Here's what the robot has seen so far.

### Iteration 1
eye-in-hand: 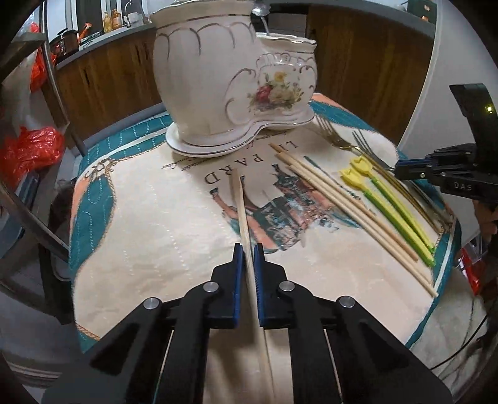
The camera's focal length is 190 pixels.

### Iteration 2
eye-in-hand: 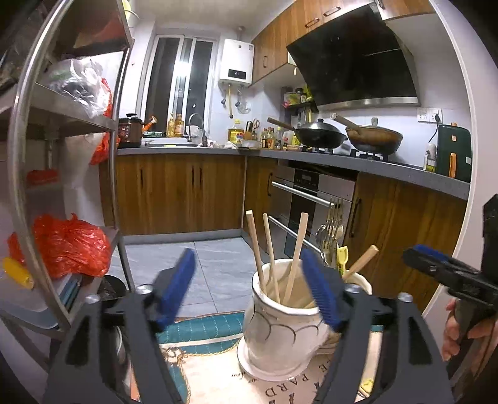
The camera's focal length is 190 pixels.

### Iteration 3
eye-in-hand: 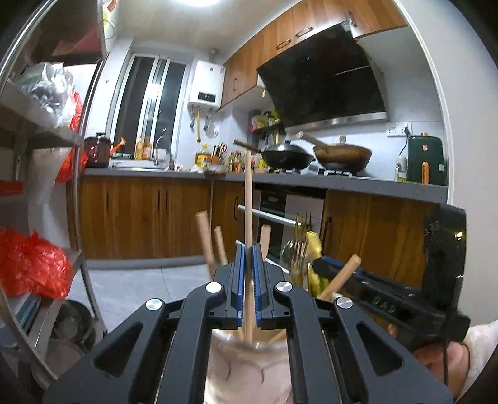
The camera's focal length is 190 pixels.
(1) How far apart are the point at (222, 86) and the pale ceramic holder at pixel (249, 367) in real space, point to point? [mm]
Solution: roughly 2246 mm
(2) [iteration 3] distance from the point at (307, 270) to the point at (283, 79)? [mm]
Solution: roughly 1398 mm
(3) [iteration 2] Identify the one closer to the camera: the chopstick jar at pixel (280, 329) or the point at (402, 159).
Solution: the chopstick jar at pixel (280, 329)
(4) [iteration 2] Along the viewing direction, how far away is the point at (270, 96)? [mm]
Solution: roughly 1777 mm
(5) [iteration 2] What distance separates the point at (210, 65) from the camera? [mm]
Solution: roughly 1802 mm
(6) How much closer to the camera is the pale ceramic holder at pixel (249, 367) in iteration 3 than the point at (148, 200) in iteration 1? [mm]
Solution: 65 mm
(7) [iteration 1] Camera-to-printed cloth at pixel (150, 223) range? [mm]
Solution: roughly 143 mm
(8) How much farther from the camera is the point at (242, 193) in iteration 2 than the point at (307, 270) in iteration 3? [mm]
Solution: 1429 mm
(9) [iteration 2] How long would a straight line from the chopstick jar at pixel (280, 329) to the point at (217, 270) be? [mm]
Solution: roughly 1180 mm
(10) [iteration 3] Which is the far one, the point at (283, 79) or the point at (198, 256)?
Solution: the point at (198, 256)
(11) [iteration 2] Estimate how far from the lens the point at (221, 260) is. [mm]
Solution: roughly 1363 mm
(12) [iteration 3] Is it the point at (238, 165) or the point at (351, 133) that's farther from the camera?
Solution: the point at (238, 165)
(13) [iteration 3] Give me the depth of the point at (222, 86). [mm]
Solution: roughly 1830 mm
